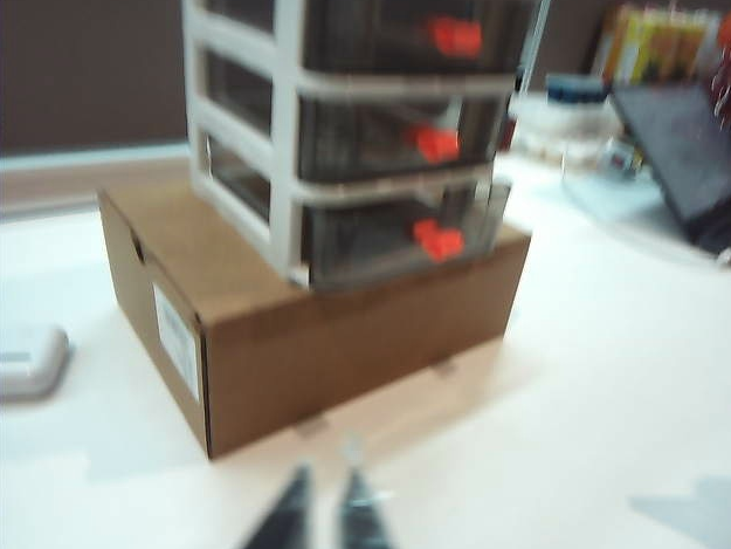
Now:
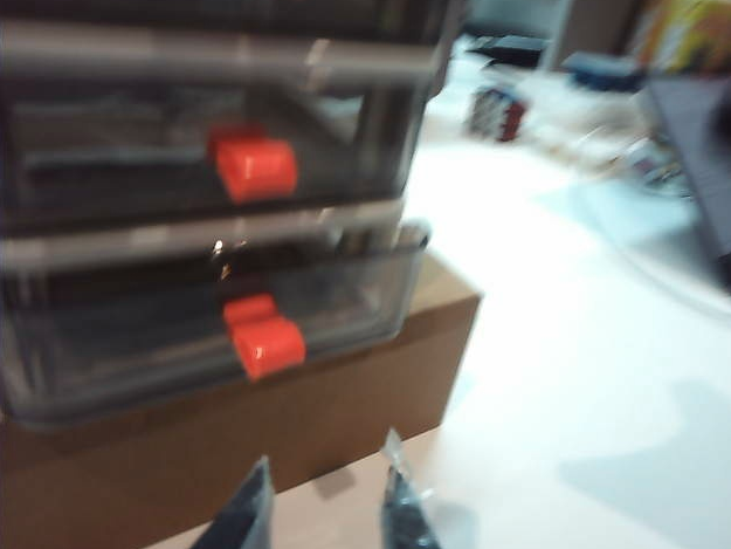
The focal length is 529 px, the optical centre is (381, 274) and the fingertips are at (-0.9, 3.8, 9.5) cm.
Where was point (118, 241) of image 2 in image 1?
[372, 187]
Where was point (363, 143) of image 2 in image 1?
[462, 137]
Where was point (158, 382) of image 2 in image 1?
[381, 270]
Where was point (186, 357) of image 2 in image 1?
[393, 256]
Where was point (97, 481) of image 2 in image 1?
[334, 344]
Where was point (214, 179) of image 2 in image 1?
[412, 154]
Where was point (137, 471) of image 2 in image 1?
[351, 340]
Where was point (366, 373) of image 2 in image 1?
[467, 287]
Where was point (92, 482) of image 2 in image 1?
[332, 344]
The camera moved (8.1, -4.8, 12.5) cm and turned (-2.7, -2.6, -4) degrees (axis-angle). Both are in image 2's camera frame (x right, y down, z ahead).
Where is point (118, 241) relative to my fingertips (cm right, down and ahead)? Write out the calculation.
Match in image 1: (372, 187)
Lens distortion: small
With the camera's turn undone = (372, 187) rotated by (2.7, 2.6, 4) degrees = (403, 162)
Shift in x = 403 - 118 = 285 px
Pixels from centre = 403 - 381 = 22 px
Depth = (focal length * move right - pixels from centre * move ahead) / shift = (529 * 8.1 - 22 * 12.5) / 285 = (4284.9 - 275) / 285 = 4009.9 / 285 = 14.1 cm
Right of the camera = (x - centre x) * depth / focal length = (118 - 381) * 14.1 / 529 = -7.0 cm
Down from the camera = (y - centre y) * depth / focal length = (241 - 274) * 14.1 / 529 = -0.9 cm
From the fingertips = (right, down, depth) - fingertips = (-7.0, -0.9, 14.1) - (-0.9, 3.8, 9.5) = (-6.1, -4.7, 4.6) cm
If I closed now, would that point be between the fingertips? no
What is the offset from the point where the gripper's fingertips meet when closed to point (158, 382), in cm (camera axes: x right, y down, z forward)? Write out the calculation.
Match in image 1: (381, 270)
Lens distortion: small
With the camera's turn undone = (381, 270) rotated by (2.7, 2.6, 4) degrees = (406, 246)
Shift in x = 406 - 158 = 248 px
Pixels from centre = 406 - 381 = 25 px
Depth = (focal length * move right - pixels from centre * move ahead) / shift = (529 * 8.1 - 25 * 12.5) / 248 = (4284.9 - 312.5) / 248 = 3972.4 / 248 = 16.0 cm
Right of the camera = (x - centre x) * depth / focal length = (158 - 381) * 16.0 / 529 = -6.7 cm
Down from the camera = (y - centre y) * depth / focal length = (382 - 274) * 16.0 / 529 = 3.3 cm
From the fingertips = (right, down, depth) - fingertips = (-6.7, 3.3, 16.0) - (-0.9, 3.8, 9.5) = (-5.8, -0.5, 6.5) cm
If I closed now, would that point be between the fingertips? no
